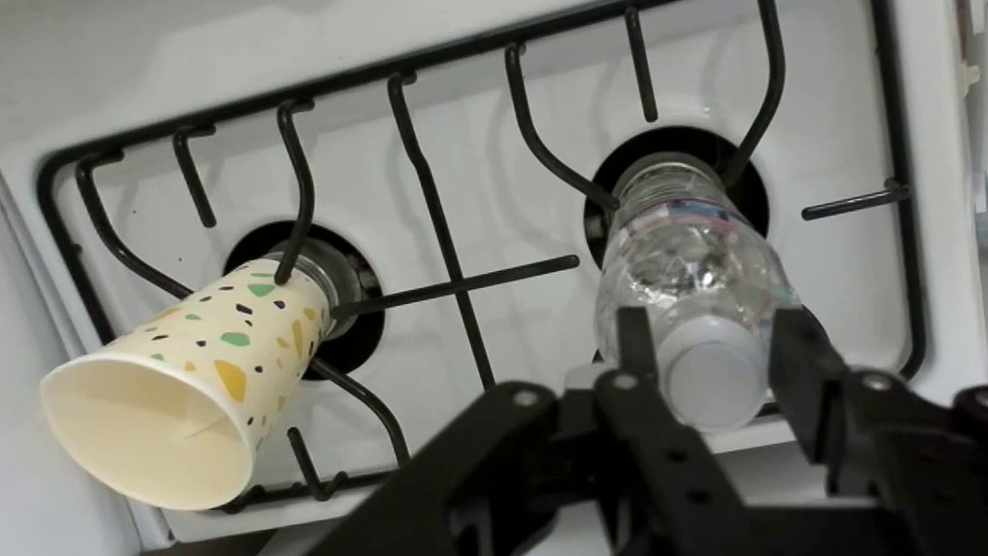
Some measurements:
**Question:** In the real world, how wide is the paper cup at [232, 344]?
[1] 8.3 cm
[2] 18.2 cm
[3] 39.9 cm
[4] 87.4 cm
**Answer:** 1

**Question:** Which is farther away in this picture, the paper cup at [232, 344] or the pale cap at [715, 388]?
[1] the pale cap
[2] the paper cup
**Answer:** 2

